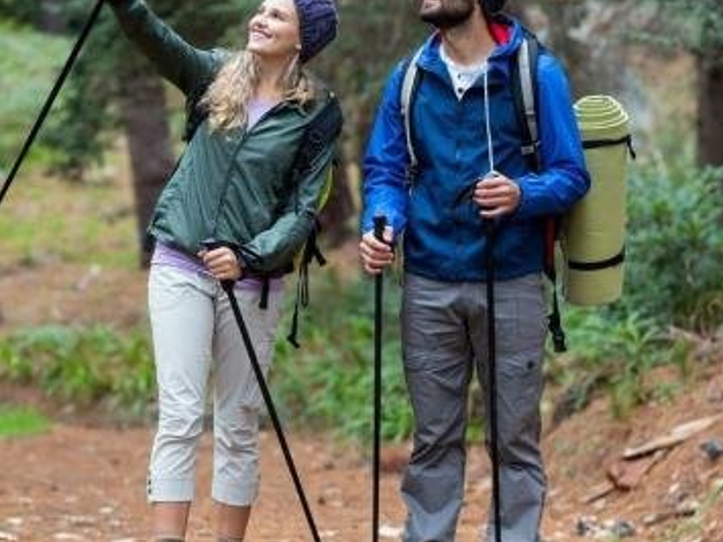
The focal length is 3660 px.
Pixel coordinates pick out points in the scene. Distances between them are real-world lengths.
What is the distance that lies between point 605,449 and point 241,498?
6.00 m

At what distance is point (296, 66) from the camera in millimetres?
11606

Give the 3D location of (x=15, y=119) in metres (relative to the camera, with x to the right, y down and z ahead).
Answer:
(-4.92, -2.16, 51.91)

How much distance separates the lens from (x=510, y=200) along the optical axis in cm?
1087

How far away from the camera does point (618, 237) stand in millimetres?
11504

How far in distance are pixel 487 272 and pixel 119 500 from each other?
294 inches

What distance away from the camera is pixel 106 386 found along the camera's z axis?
25.1 metres

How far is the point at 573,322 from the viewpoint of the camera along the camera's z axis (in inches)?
773

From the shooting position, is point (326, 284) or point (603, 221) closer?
point (603, 221)

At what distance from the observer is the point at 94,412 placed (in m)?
24.7

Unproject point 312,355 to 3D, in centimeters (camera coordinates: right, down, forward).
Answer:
(-32, 55, 2384)

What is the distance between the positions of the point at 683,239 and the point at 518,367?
22.0 feet

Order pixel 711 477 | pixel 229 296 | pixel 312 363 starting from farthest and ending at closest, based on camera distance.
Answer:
1. pixel 312 363
2. pixel 711 477
3. pixel 229 296

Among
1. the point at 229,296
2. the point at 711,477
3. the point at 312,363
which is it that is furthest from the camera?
the point at 312,363

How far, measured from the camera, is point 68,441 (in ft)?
74.0

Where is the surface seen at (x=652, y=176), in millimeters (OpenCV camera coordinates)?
(1585, -516, 19969)

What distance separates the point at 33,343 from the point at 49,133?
13.8 feet

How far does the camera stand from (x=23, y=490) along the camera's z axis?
18481mm

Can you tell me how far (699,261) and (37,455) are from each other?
16.3 ft

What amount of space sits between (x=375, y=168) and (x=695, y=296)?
22.9 ft

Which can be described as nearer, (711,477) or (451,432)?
(451,432)

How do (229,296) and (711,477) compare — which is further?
(711,477)

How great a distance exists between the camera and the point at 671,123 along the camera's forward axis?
41.9 meters
